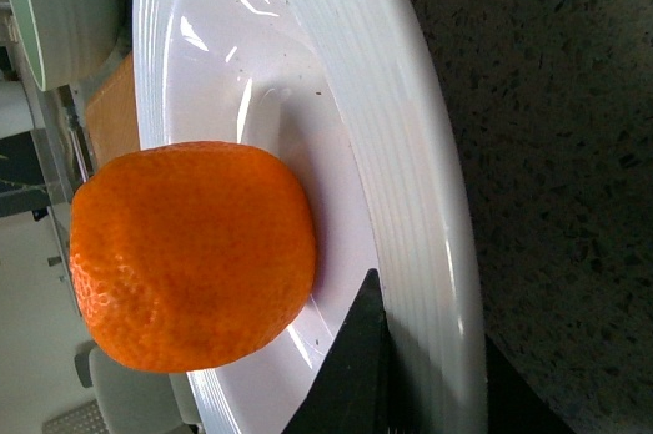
### How wide does the orange at <194, 233> measure? I need it in cm.
6.4 centimetres

### How far away from the viewer does the plate at <280, 44> sit? I need it in cm.
14.4 centimetres

